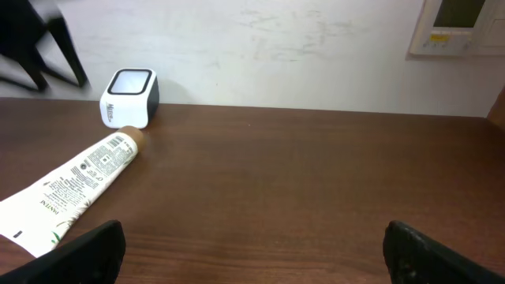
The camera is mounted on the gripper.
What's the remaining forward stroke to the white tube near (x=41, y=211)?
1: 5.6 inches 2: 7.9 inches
1
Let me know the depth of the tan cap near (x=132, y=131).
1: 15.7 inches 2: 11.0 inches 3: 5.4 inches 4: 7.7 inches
1
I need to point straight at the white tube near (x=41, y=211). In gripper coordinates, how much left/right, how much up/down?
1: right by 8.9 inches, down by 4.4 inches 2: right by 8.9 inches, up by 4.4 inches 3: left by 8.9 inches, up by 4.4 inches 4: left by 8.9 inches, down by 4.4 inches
4
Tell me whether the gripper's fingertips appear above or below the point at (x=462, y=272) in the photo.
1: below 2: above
2
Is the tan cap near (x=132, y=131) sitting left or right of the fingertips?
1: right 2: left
2
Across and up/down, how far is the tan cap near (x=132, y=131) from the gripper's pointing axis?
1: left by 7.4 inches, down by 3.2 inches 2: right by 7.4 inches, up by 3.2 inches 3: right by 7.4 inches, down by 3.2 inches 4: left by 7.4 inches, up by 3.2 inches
1
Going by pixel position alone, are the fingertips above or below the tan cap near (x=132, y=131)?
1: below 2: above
1
